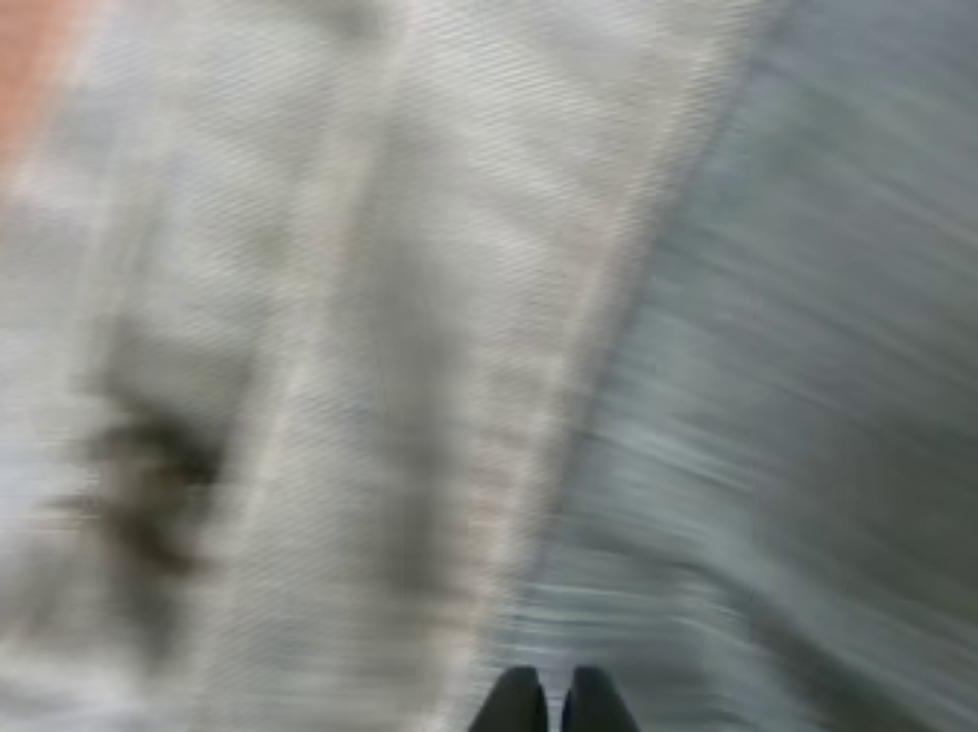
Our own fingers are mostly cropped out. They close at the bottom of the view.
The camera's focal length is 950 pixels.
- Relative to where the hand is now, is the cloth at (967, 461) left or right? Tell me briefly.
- Should be right.
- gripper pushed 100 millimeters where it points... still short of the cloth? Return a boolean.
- false
